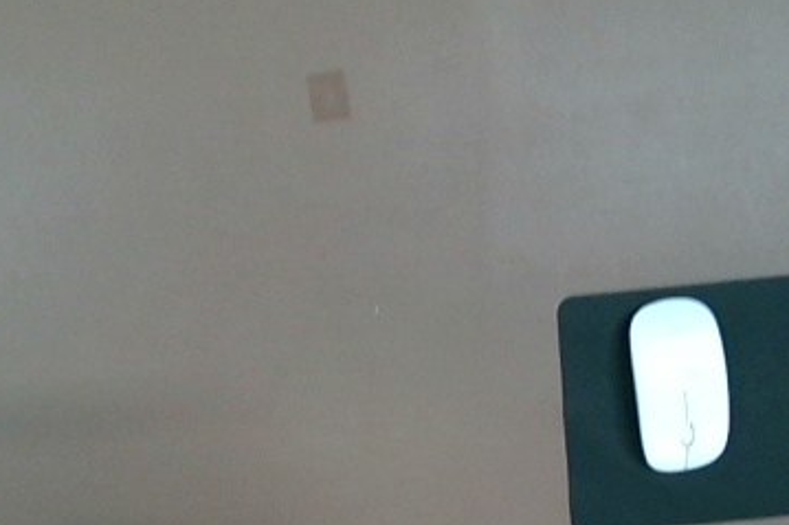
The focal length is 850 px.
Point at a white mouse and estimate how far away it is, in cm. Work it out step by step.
Location: (678, 348)
Opposite edges: (670, 297), (691, 470)
Size in pixels = √((691 − 670)² + (470 − 297)²) = 174 px
Real size ≈ 11.3 cm
Depth = focal length × real size ÷ size in pixels = 850 × 11.3 ÷ 174 = 55.2 cm
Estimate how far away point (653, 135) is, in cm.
53.2
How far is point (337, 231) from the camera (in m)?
0.542
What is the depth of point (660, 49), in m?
0.522
